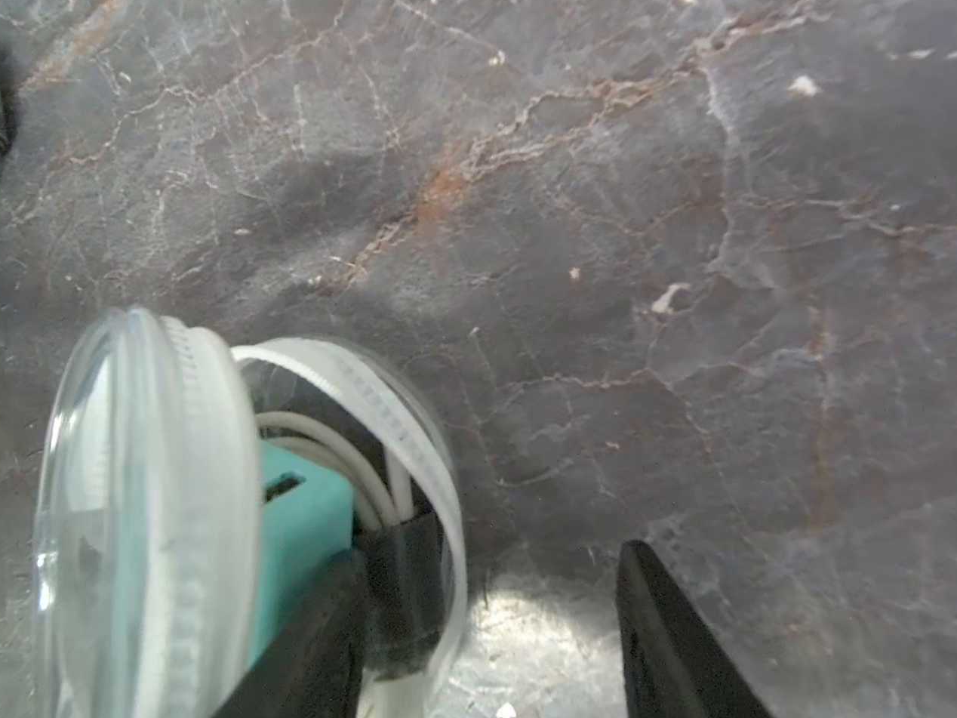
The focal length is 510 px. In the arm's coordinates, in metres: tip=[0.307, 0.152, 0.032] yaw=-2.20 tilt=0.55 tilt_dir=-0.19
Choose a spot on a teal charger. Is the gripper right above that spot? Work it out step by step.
Teal charger: pixel (287, 533)
Where the gripper would land: (511, 541)
Gap right in the picture ≈ -0.030 m
Gap up in the picture ≈ 0.014 m
Picture right, in the arm's axes = (cos(yaw), sin(yaw)) = (cos(-2.20), sin(-2.20)) = (-0.589, -0.808)
Picture up, in the arm's axes = (-sin(yaw), cos(yaw)) = (0.808, -0.589)
Move = gap right × picture right + gap up × picture up = -0.030 × (-0.589, -0.808) + 0.014 × (0.808, -0.589) = (0.029, 0.016) m
Target = tip + move = (0.307, 0.152) + (0.029, 0.016) = (0.336, 0.168) m
Length of the move = √(0.029² + 0.016²) = 0.033 m
Lined up (within 0.02 m)? 0.033 ≥ 0.02, so no
